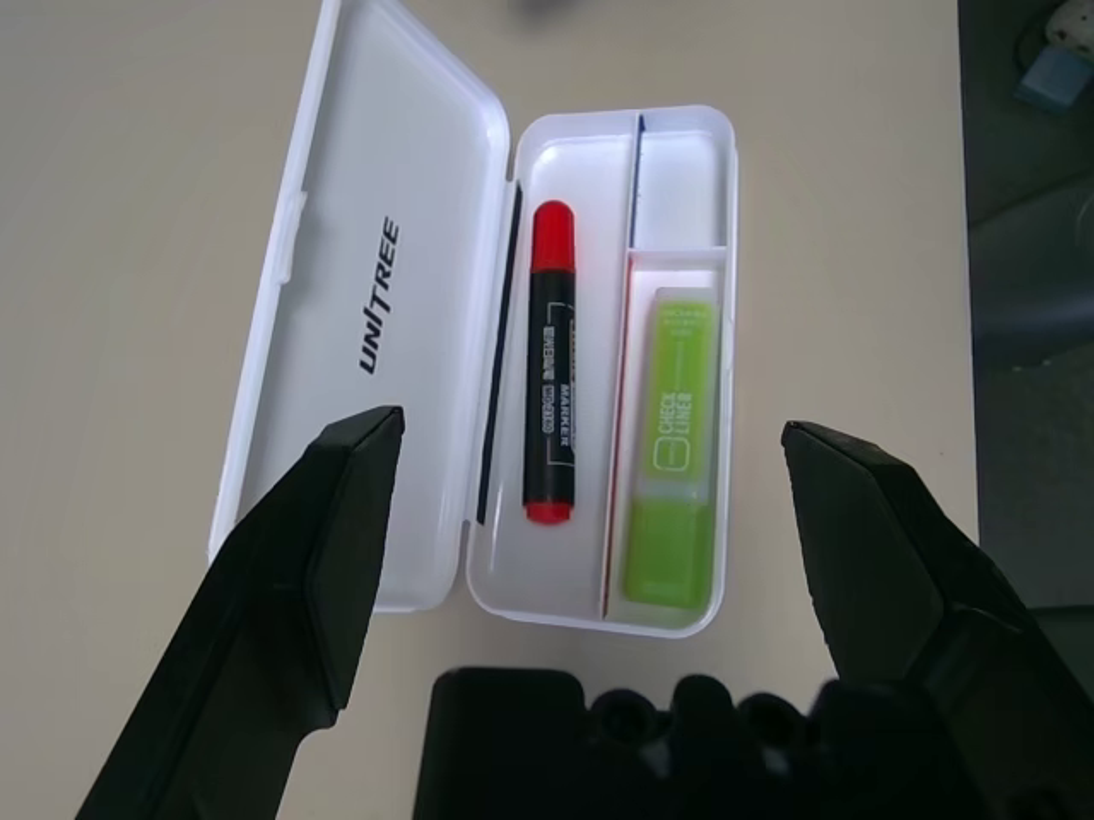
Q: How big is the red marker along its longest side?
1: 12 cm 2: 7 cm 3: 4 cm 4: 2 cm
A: 1
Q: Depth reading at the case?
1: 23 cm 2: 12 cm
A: 1
